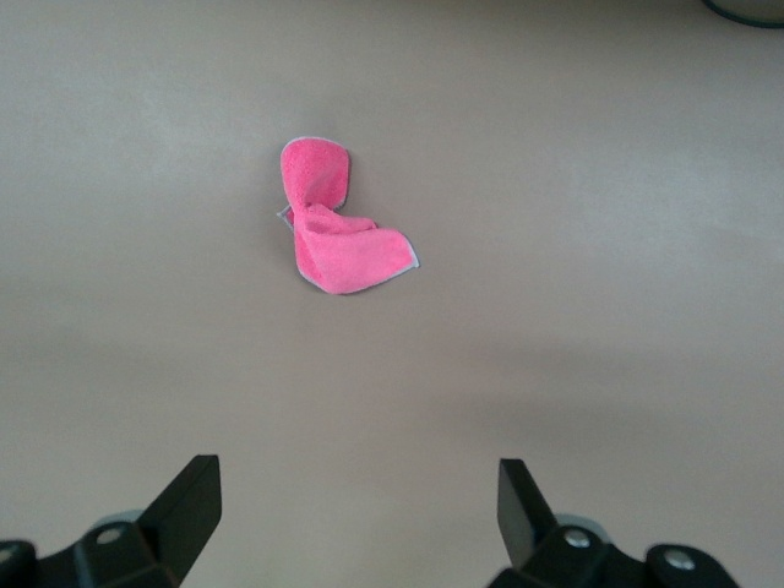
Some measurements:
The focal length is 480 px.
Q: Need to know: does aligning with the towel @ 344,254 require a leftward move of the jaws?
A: Yes
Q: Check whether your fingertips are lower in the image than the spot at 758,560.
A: No
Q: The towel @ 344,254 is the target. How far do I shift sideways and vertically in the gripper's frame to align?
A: 37 millimetres left, 65 millimetres up
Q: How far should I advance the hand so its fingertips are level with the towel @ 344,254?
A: About 328 millimetres
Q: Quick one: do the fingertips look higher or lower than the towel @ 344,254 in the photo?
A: Lower
